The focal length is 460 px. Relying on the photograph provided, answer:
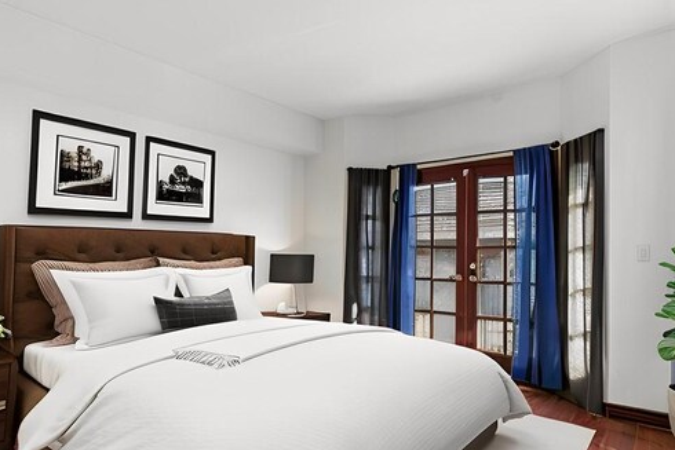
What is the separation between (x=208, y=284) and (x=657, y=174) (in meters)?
3.12

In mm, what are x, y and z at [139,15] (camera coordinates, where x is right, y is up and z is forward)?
(-1228, 1292, 2859)

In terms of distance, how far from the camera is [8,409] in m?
2.39

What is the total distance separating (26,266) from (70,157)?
0.82 m

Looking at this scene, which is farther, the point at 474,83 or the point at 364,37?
the point at 474,83

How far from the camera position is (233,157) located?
433cm

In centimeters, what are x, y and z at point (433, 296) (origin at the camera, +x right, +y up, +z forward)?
(95, -72, 454)

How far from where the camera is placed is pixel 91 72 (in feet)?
10.2

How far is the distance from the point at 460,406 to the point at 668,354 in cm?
136

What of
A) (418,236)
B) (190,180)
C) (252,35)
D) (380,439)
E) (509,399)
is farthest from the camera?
(418,236)

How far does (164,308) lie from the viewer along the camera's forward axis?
2.75 metres

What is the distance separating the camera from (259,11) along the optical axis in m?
2.84

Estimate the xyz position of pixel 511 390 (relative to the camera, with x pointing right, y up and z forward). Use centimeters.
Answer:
(103, -98, 268)

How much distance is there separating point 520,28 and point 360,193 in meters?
2.13

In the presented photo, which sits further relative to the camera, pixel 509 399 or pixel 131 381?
pixel 509 399

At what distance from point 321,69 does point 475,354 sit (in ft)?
7.99

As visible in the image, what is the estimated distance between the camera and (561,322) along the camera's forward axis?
11.8ft

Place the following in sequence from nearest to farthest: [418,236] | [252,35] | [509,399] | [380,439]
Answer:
[380,439] → [509,399] → [252,35] → [418,236]

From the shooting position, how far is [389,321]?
15.1ft

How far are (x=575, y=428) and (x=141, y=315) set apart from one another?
9.37 feet

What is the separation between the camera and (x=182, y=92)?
12.0ft

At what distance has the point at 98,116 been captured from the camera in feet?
10.8

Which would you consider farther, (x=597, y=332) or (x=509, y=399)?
(x=597, y=332)
